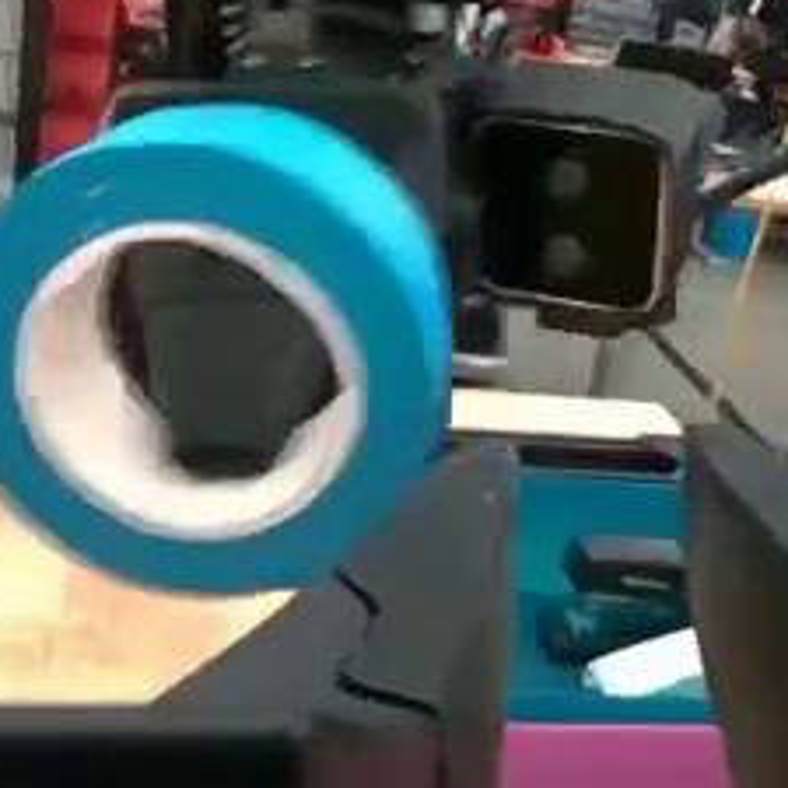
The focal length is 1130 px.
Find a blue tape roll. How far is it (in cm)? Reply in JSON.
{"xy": [243, 180], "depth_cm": 13.1}
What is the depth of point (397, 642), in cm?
6.4
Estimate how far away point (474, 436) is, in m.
0.763
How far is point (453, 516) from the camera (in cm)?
8.3
